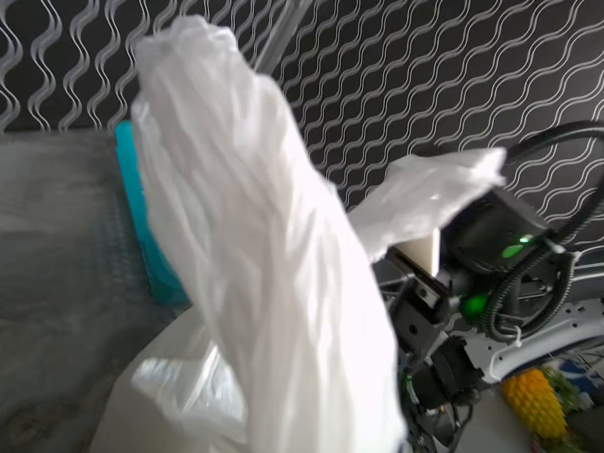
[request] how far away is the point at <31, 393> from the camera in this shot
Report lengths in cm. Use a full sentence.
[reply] In this image, the depth of the point at <31, 393> is roughly 24.7 cm.
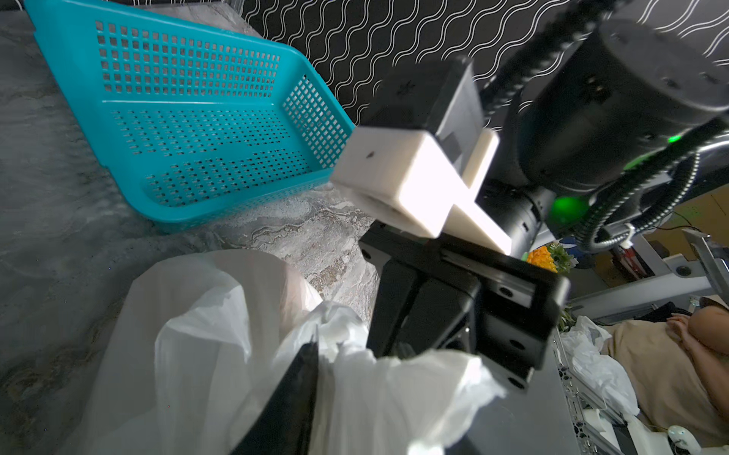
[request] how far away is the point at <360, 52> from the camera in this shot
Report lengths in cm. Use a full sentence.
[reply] In this image, the depth of the point at <360, 52> is roughly 63.0 cm.
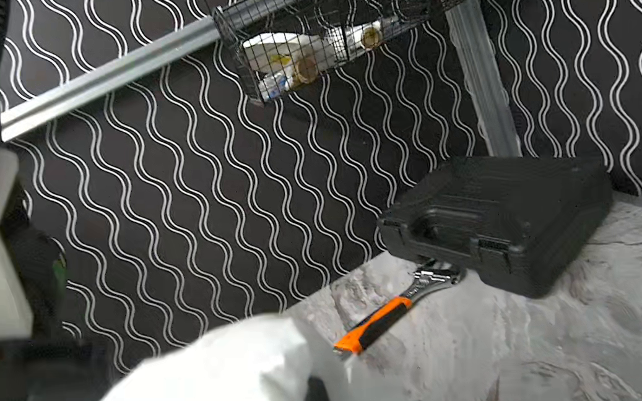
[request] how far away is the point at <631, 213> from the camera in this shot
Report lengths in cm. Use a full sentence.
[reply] In this image, the depth of the point at <631, 213> is roughly 49.9 cm.
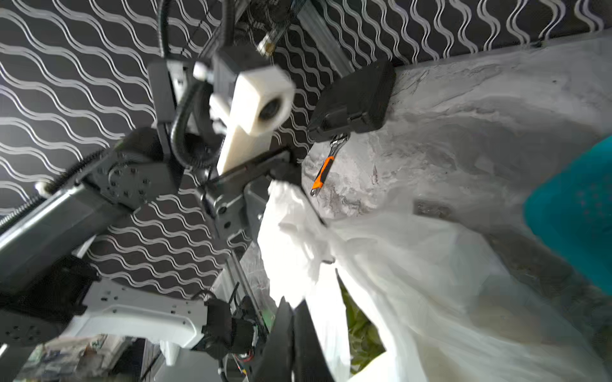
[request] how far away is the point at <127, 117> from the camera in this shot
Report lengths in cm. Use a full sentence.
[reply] In this image, the depth of the point at <127, 117> is roughly 51.2 cm.
